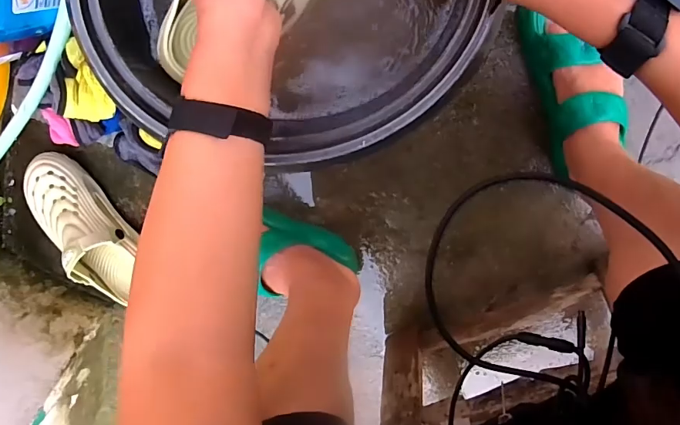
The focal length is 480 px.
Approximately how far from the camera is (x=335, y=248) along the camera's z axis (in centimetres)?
68.8

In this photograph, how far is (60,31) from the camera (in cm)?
42.3

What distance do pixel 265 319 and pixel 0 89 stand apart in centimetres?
55.5

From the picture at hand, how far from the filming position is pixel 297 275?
588 mm

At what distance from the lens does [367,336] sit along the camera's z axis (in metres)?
0.761

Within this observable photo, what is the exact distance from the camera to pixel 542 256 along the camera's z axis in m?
0.667

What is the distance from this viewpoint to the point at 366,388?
2.628 feet

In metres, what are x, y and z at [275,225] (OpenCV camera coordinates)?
(-0.087, 0.017, 0.632)

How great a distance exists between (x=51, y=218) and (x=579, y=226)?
0.785 meters

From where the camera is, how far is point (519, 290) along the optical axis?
2.335ft

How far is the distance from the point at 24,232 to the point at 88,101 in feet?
1.317

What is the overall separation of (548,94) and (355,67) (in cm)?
26.4

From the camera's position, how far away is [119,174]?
64.7 cm

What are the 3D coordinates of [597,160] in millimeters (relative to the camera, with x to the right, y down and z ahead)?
(273, -62, 451)

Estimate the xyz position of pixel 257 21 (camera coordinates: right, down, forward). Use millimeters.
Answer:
(-60, -141, 326)

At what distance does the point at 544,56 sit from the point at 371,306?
0.459m

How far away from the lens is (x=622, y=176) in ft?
1.321
